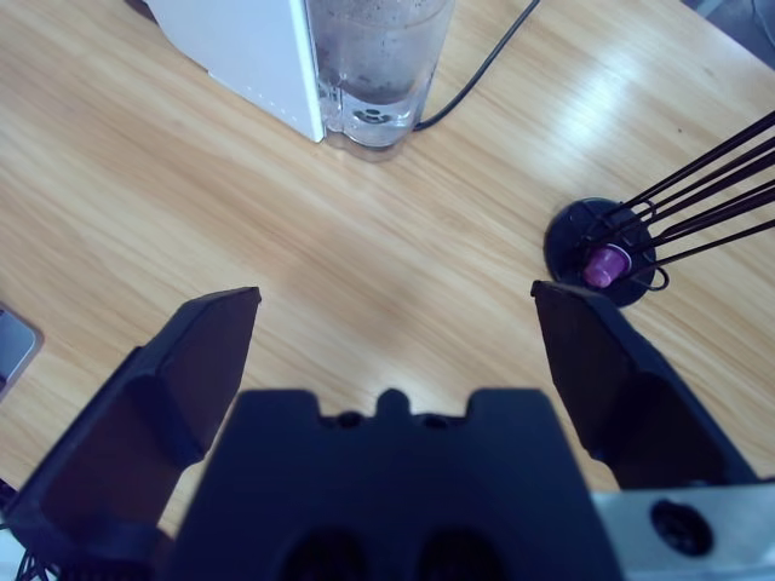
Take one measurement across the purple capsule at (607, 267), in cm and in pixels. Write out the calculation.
Real size ≈ 3.2 cm
Opposite edges: (595, 251), (616, 280)
Apparent size = √((616 - 595)² + (280 - 251)²) = 36 px
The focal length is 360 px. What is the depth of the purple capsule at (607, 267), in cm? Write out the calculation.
Distance = focal length × real size / apparent size = 360 × 3.2 / 36 = 32.0 cm
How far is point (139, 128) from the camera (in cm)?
32.3
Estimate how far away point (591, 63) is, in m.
0.385
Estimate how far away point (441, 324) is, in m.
0.324
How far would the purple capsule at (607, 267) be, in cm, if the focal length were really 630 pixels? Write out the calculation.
Distance = focal length × real size / apparent size = 630 × 3.2 / 36 = 56.0 cm
